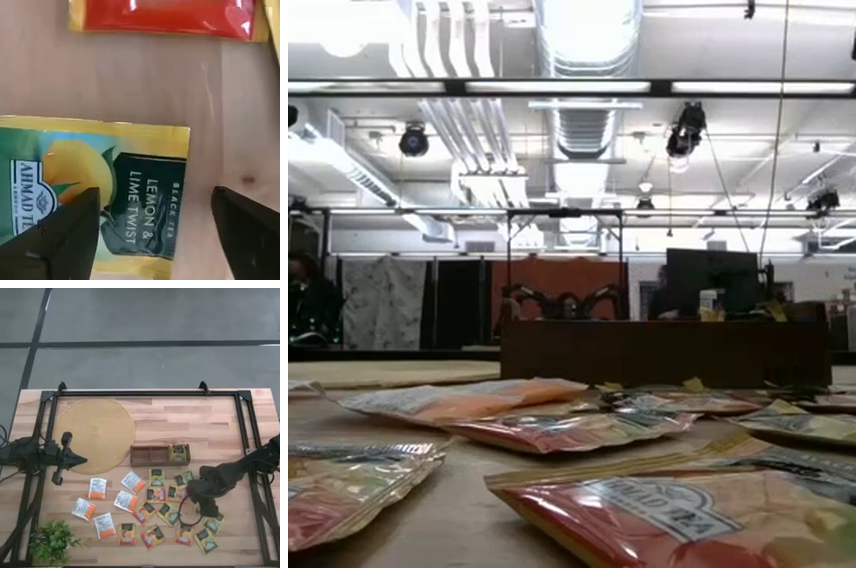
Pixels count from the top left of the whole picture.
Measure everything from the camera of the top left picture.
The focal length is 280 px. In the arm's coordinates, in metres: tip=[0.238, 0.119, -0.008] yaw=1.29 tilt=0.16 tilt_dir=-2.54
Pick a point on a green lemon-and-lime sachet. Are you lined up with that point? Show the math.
Green lemon-and-lime sachet: pixel (119, 173)
Going straight down, the gripper lands at: (164, 203)
Gap right in the picture ≈ -0.016 m
Gap up in the picture ≈ 0.013 m
Picture right, in the arm's axes = (cos(yaw), sin(yaw)) = (cos(1.29), sin(1.29)) = (0.277, 0.961)
Picture up, in the arm's axes = (-sin(yaw), cos(yaw)) = (-0.961, 0.277)
Move = gap right * picture right + gap up * picture up = -0.016 * (0.277, 0.961) + 0.013 * (-0.961, 0.277) = (-0.017, -0.012) m
New position = tip + move = (0.238, 0.119) + (-0.017, -0.012) = (0.221, 0.107) m
Distance to move = sqrt((-0.017)^2 + (-0.012)^2) = 0.021 m
Lined up (within 0.02 m)? 0.021 >= 0.02, so no
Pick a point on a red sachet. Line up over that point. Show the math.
Red sachet: pixel (163, 15)
Going straight down, the gripper lands at: (164, 203)
Gap right in the picture ≈ -0.001 m
Gap up in the picture ≈ 0.065 m
Picture right, in the arm's axes = (cos(yaw), sin(yaw)) = (cos(1.29), sin(1.29)) = (0.277, 0.961)
Picture up, in the arm's axes = (-sin(yaw), cos(yaw)) = (-0.961, 0.277)
Move = gap right * picture right + gap up * picture up = -0.001 * (0.277, 0.961) + 0.065 * (-0.961, 0.277) = (-0.063, 0.017) m
New position = tip + move = (0.238, 0.119) + (-0.063, 0.017) = (0.175, 0.136) m
Distance to move = sqrt((-0.063)^2 + 0.017^2) = 0.065 m
Lined up before moving (within 0.02 m)? 0.065 >= 0.02, so no
